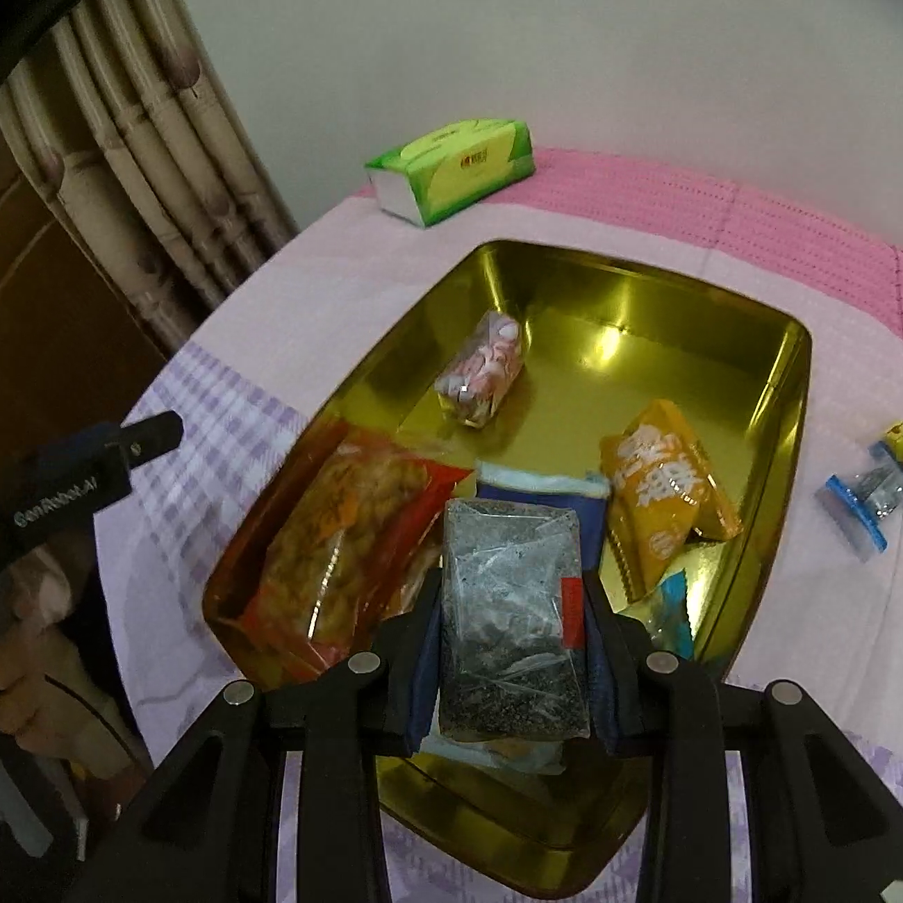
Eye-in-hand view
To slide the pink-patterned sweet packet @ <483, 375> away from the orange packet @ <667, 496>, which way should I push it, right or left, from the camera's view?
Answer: Left
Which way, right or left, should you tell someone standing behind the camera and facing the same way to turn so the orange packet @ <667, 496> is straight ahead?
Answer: Right
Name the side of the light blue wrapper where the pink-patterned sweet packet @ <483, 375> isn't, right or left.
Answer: Right
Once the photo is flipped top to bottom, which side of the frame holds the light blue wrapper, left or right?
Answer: Right
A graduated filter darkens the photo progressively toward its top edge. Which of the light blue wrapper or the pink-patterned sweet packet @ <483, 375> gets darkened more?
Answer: The pink-patterned sweet packet
